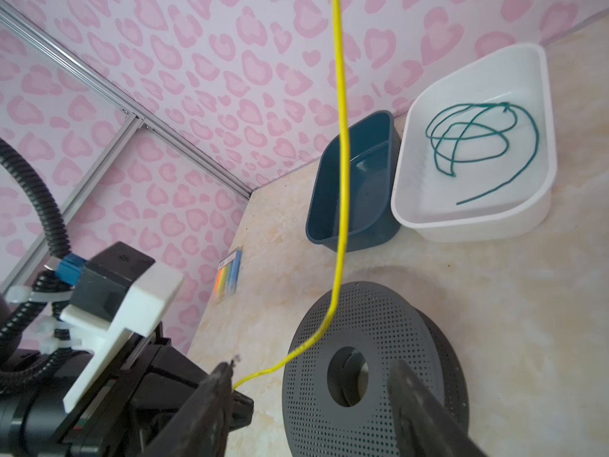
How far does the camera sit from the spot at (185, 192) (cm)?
84.7 centimeters.

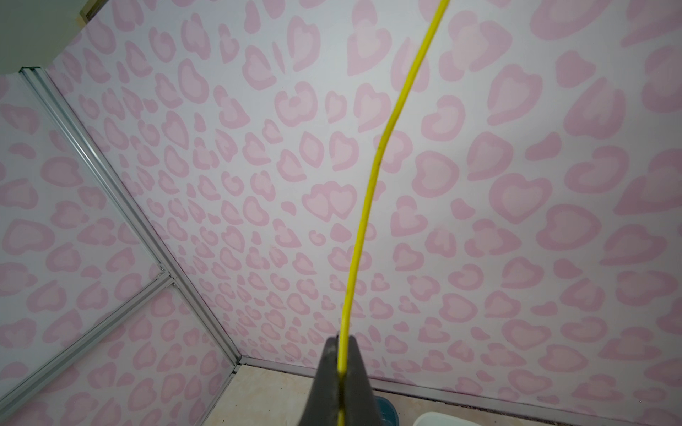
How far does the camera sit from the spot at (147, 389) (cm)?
67.7 centimeters.

